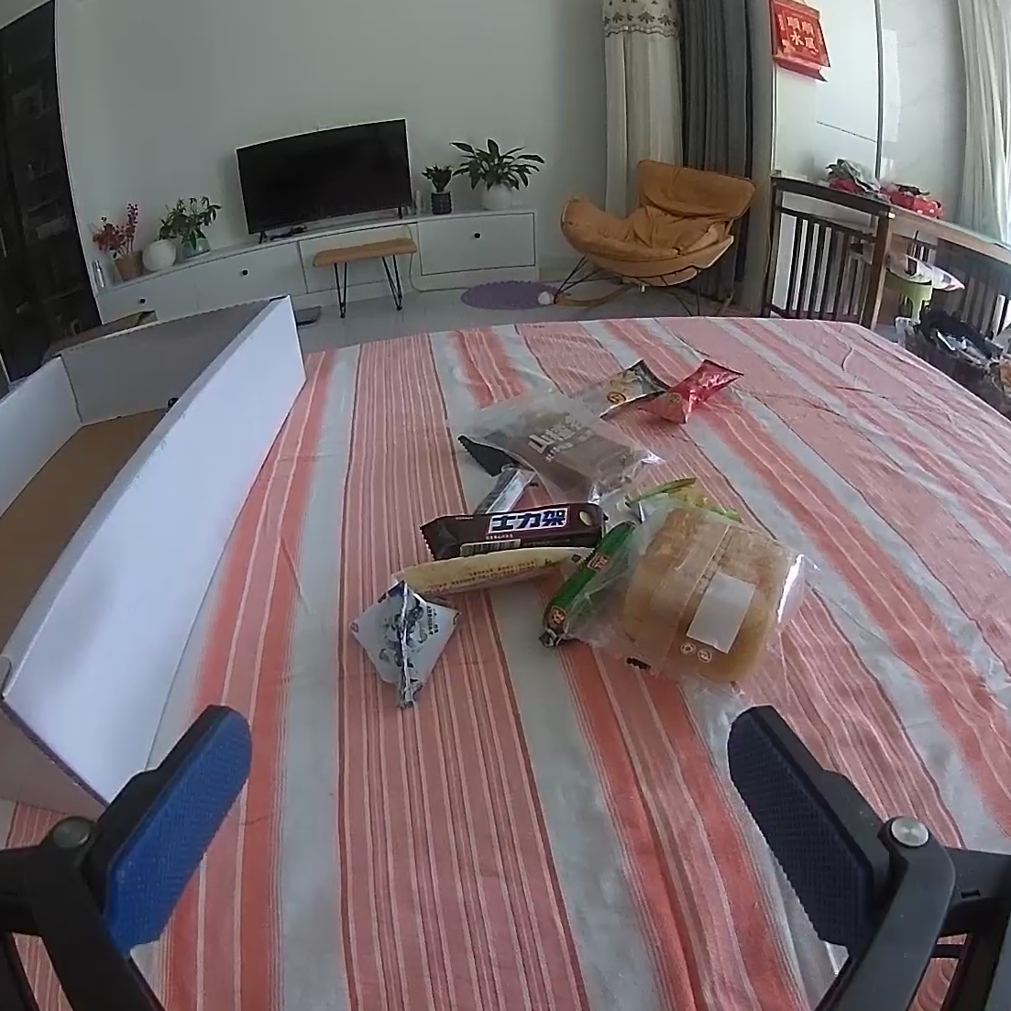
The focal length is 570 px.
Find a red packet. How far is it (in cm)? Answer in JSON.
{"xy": [709, 379], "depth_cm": 46.4}
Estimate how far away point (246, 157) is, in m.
2.136
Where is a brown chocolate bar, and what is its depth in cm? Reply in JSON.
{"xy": [557, 523], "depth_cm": 31.5}
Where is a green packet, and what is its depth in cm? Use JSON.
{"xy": [572, 602], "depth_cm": 26.8}
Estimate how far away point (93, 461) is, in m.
0.472
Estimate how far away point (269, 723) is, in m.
0.249
